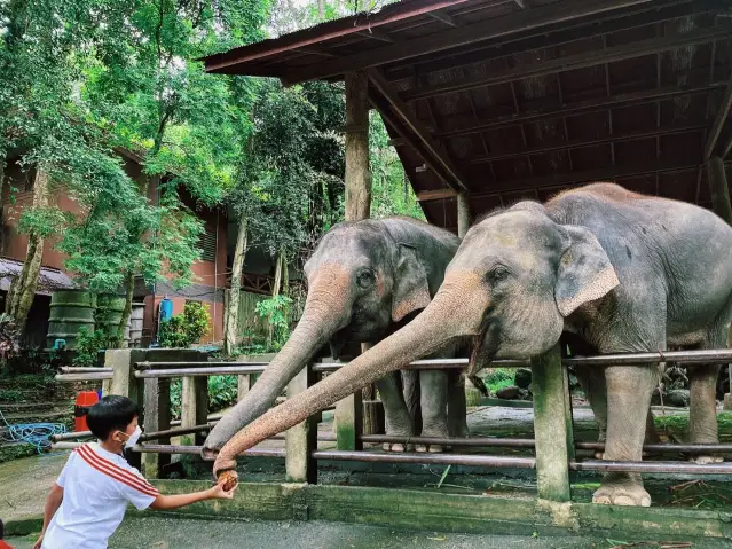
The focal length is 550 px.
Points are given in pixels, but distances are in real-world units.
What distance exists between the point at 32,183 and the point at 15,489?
44.7 ft

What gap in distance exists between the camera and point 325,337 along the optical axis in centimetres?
371

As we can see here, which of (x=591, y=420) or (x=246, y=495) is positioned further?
(x=591, y=420)

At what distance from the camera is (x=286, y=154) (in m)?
15.3

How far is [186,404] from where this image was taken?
5018 mm

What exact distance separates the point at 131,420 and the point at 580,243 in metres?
2.56

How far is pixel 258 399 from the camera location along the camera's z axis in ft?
9.66

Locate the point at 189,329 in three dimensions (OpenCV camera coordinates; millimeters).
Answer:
(-5059, 1577, 15799)

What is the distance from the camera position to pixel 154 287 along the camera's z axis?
16306mm

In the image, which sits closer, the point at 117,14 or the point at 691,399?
the point at 691,399

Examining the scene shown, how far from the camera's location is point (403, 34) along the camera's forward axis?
16.7 ft

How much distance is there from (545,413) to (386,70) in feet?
15.5

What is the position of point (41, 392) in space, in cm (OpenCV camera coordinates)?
(-606, 220, 1029)

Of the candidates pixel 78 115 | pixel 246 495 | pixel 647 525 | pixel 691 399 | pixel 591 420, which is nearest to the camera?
pixel 647 525

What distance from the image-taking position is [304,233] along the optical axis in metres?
15.6

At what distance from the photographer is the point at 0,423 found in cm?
857

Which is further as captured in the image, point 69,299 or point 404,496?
point 69,299

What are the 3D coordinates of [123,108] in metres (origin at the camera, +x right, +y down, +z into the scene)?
(-5.01, -3.43, 11.36)

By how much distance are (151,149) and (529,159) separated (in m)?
8.71

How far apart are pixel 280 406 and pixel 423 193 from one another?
7883 millimetres

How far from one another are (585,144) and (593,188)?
4.37 metres

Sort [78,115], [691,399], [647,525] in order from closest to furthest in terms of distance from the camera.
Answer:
[647,525] < [691,399] < [78,115]

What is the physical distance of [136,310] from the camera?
54.9 ft
